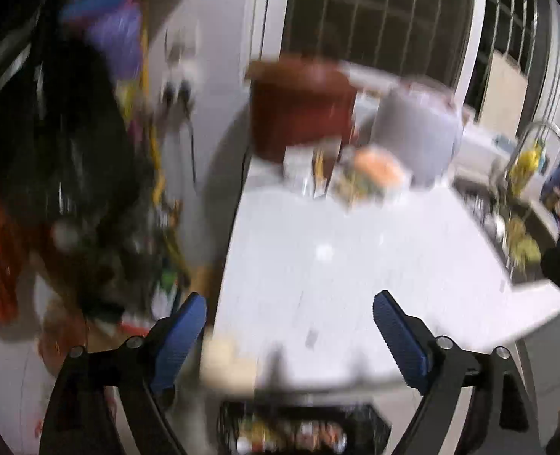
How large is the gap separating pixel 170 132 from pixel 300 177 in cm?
45.3

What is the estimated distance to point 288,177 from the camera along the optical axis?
39.9 centimetres

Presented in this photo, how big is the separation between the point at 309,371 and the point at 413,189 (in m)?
0.430

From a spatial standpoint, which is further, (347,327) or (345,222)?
(345,222)

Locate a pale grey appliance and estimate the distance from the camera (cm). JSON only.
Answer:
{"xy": [419, 135], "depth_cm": 37.5}

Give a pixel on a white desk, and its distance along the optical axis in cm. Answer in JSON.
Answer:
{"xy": [346, 276], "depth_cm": 28.1}

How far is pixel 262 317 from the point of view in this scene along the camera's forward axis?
236 millimetres

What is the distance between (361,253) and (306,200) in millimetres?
130

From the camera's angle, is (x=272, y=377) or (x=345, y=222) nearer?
(x=272, y=377)

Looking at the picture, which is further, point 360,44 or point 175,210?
point 175,210

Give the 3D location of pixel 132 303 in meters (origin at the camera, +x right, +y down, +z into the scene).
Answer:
(-0.497, 0.250, 0.641)

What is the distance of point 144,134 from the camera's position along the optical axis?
0.534 metres

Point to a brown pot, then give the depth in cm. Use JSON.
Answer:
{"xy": [300, 104], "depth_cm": 34.4}

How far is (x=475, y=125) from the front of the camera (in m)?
0.602

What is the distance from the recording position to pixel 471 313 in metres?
0.237

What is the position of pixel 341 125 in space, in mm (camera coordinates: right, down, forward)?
(110, -185, 387)

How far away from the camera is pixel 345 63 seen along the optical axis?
21.73 inches

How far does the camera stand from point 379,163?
0.415 metres

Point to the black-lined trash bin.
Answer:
(300, 436)

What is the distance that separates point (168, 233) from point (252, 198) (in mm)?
498

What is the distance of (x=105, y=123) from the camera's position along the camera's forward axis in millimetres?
248
